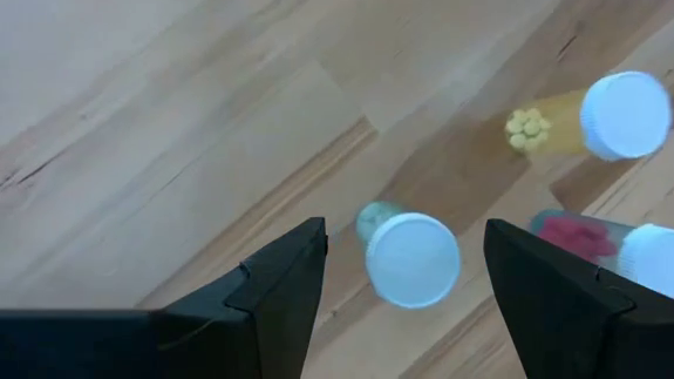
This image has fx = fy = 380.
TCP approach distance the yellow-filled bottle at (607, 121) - 1.3 cm
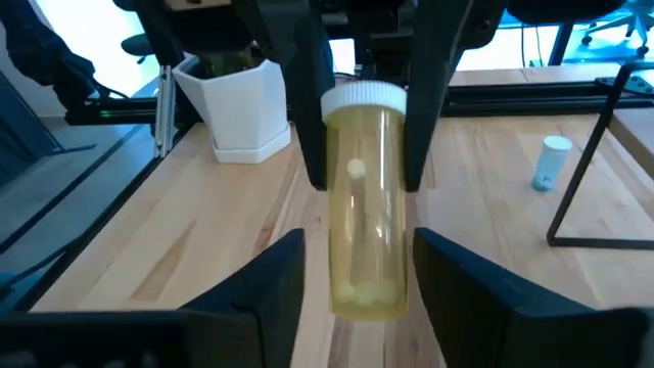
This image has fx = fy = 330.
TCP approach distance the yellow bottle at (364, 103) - 0.8 cm
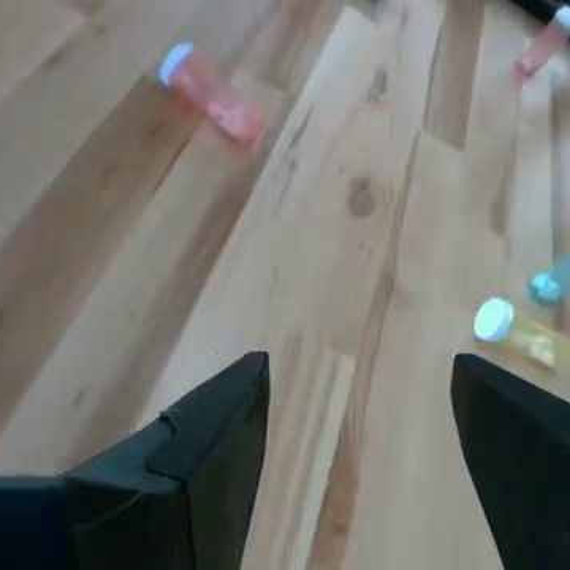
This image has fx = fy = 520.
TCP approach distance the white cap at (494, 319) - 17.9 cm
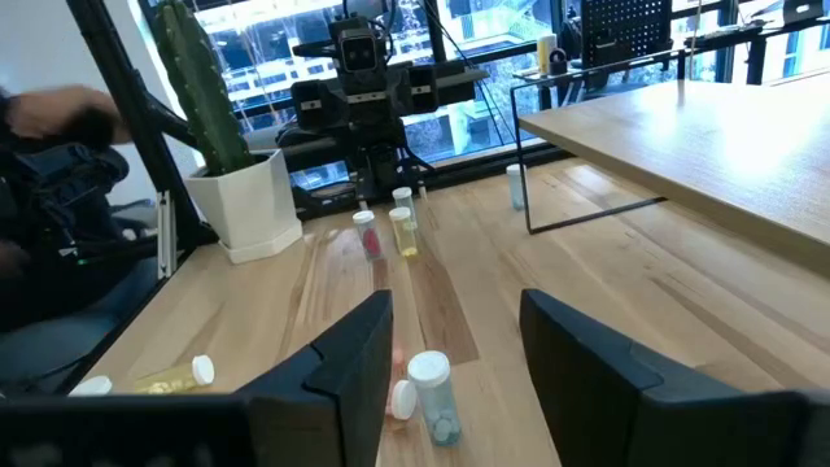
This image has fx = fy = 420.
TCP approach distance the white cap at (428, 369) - 11.9 cm
